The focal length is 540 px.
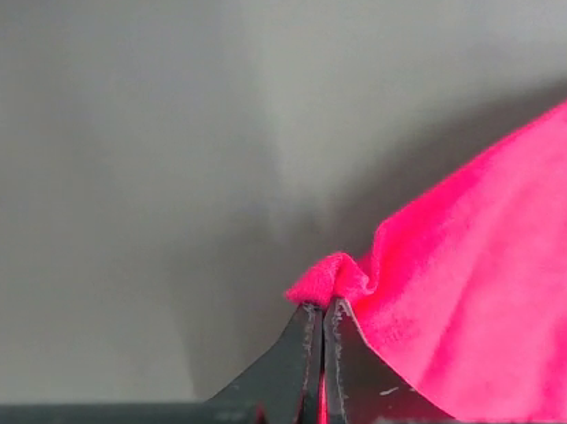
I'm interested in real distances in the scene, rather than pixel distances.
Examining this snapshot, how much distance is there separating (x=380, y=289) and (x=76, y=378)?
0.101 m

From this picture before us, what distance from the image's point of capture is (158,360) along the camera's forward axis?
17.5cm

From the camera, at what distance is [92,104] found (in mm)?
164

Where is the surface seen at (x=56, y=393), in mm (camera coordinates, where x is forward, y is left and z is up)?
(172, 72, -58)

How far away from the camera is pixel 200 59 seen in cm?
16.6

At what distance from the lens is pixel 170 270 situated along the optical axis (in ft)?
0.562

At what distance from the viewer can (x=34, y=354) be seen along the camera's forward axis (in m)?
0.170

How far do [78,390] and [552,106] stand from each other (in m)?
0.187

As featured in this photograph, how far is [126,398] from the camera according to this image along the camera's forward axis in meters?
0.175

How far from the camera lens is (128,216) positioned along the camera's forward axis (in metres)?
0.169

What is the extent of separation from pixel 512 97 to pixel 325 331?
11.7 centimetres

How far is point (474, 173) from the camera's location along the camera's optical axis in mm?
173

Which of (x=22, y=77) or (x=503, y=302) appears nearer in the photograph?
(x=22, y=77)

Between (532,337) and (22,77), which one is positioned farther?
(532,337)

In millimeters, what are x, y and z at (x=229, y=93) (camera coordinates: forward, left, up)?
(169, 16, 36)

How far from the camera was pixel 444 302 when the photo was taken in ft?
0.585

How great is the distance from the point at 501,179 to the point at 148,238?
117 mm

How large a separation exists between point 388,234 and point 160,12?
0.096 metres

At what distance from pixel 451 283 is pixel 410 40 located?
3.22 inches

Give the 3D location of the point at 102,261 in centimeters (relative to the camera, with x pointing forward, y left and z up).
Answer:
(16.9, 5.6, -1.6)
